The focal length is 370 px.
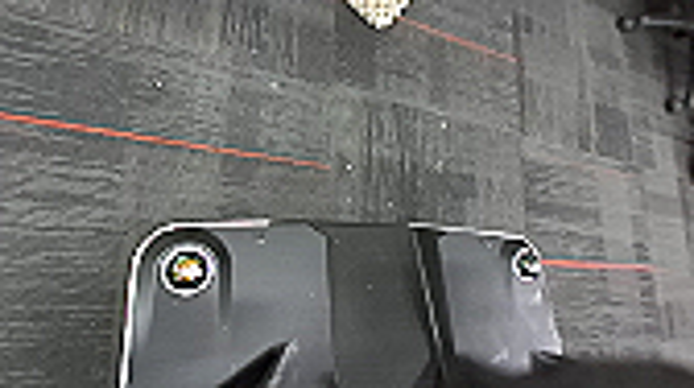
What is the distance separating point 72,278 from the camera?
0.592 m

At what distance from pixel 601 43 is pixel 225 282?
1.657 m

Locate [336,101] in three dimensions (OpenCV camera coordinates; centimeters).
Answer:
(-1.3, -24.2, 86.6)

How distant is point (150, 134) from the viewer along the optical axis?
2.227 feet

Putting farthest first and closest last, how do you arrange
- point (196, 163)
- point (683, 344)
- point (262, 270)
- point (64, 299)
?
point (683, 344)
point (196, 163)
point (64, 299)
point (262, 270)

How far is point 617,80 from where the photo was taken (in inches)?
55.84

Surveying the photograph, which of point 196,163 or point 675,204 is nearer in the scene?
point 196,163

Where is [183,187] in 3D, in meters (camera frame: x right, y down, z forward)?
(-0.295, -0.031, 0.689)

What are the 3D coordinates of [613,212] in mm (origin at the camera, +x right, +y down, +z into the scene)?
(928, 28, 1260)

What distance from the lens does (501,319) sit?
601 millimetres

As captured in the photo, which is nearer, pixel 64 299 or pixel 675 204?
pixel 64 299

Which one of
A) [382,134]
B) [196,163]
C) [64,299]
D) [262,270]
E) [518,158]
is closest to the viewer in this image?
[262,270]

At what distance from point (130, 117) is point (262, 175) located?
0.258m

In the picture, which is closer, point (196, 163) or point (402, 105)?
point (196, 163)

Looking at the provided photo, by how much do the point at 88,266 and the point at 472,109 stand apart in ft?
3.224

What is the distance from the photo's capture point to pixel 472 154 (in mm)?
1027

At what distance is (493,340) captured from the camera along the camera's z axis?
0.585 metres

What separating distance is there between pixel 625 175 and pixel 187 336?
153.4cm

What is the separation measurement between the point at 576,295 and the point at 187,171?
1125 mm

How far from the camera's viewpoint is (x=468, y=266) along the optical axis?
1.976ft

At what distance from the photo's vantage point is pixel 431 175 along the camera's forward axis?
953 millimetres

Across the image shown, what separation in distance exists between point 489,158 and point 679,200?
1.024 meters

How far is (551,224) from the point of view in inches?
43.81
